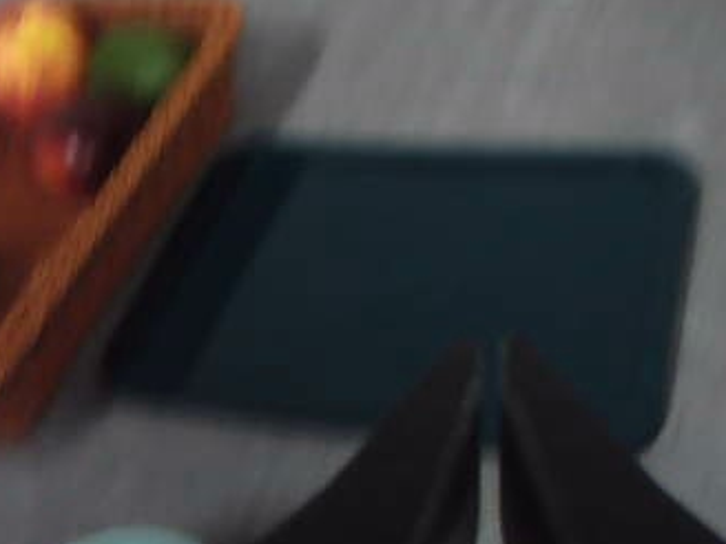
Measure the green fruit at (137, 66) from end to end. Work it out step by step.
Actual span ≈ 4.5 cm
Endpoints: (130, 100), (147, 24)
Span in pixels = √((147 - 130)² + (100 - 24)²) = 78 px
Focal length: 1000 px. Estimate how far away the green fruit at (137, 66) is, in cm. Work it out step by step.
Depth = focal length × actual span / span in pixels = 1000 × 4.5 / 78 = 57.7 cm
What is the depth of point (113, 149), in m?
0.513
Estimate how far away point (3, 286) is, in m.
0.524
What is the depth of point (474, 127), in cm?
53.2
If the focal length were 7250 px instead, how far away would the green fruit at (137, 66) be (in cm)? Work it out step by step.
Depth = focal length × actual span / span in pixels = 7250 × 4.5 / 78 = 418.3 cm
